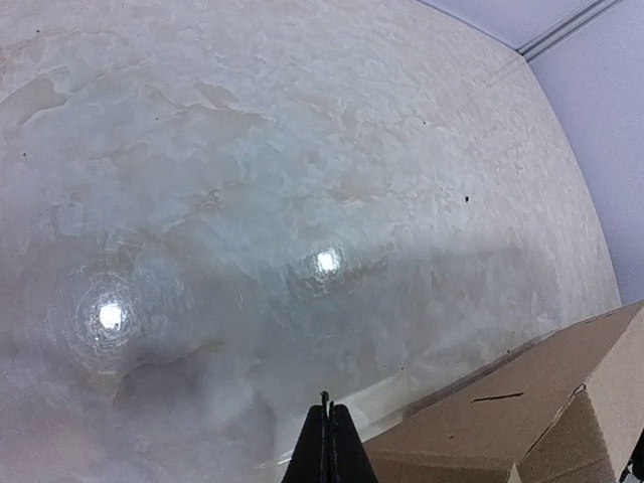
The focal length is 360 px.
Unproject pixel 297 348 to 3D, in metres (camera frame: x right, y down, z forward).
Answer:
(-0.013, 0.055, 0.179)

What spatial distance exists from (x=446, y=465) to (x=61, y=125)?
0.755 feet

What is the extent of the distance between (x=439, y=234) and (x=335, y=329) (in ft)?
0.390

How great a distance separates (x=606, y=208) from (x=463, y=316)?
0.578m

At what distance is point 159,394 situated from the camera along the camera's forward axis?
0.139 metres

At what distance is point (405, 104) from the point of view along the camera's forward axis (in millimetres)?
292

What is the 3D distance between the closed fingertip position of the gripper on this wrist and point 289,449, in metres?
0.087

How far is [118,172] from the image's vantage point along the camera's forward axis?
157mm

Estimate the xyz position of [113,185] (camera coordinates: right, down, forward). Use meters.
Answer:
(-0.104, -0.028, 0.154)

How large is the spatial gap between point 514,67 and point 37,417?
0.731 metres

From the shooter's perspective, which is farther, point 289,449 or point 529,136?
point 529,136

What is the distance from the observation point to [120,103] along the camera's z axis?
165mm

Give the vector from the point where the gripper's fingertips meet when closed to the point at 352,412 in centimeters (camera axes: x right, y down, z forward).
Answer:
(1.5, 4.4, 8.9)

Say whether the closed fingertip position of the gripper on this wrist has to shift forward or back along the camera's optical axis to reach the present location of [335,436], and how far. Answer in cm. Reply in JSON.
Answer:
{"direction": "back", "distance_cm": 2.0}

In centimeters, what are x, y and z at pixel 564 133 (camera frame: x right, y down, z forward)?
(46.9, -21.2, 56.0)

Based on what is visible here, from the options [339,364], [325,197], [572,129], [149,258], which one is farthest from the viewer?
[572,129]

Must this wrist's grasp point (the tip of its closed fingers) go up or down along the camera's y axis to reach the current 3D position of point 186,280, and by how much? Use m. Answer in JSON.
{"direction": "up", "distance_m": 0.033}

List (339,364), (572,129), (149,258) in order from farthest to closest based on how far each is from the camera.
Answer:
(572,129), (339,364), (149,258)

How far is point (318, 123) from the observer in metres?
0.232

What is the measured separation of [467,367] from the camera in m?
0.238

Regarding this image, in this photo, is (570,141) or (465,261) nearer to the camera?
(465,261)

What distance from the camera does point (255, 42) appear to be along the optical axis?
22.7cm

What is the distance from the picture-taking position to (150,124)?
0.565 ft

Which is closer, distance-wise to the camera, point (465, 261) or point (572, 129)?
point (465, 261)

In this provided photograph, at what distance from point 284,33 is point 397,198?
15.6cm

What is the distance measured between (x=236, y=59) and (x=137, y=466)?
24.3 centimetres

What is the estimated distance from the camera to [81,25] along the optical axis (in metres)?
0.162
